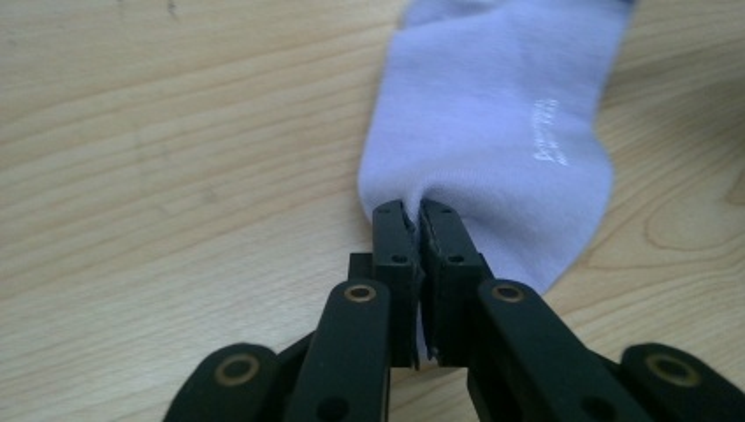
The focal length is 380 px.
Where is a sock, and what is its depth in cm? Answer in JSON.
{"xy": [482, 145], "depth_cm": 13.2}
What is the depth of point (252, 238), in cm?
12.9
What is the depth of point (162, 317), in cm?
11.7
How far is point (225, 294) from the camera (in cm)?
12.1
